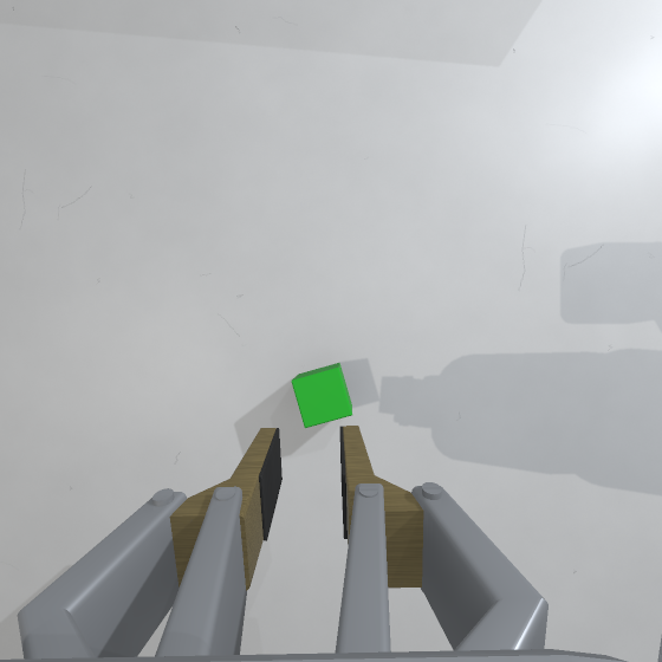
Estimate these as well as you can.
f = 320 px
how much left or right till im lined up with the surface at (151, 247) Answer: Maybe 0.10m to the left.
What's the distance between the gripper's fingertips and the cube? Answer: About 0.05m straight-line.
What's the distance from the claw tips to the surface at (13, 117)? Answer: Looks like 0.28m.
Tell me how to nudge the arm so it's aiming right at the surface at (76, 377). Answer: 0.15m to the left and 0.00m up should do it.
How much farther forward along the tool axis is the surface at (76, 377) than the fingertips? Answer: 0.09m forward.
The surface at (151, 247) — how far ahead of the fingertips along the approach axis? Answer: Approx. 0.10m.
